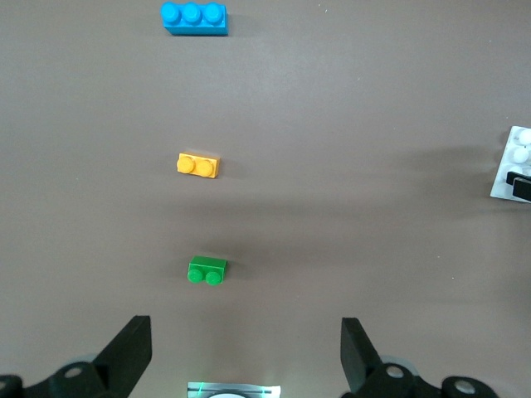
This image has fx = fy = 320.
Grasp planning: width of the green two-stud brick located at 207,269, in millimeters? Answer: About 46 mm.
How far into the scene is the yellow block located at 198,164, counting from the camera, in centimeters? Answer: I'd say 53.1 cm.
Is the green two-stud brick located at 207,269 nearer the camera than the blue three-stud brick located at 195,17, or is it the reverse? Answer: The blue three-stud brick is the nearer one.
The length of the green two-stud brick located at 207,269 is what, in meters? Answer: Maybe 0.064 m.
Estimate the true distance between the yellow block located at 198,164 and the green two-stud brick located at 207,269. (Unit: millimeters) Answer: Approximately 188 mm.
